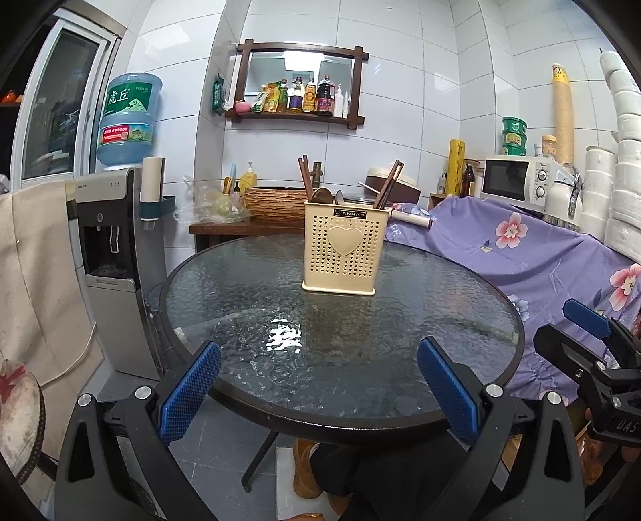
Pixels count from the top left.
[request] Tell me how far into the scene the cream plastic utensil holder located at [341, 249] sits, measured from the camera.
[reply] 41.1 cm
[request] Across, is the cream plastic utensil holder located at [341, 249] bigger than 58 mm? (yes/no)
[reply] Yes
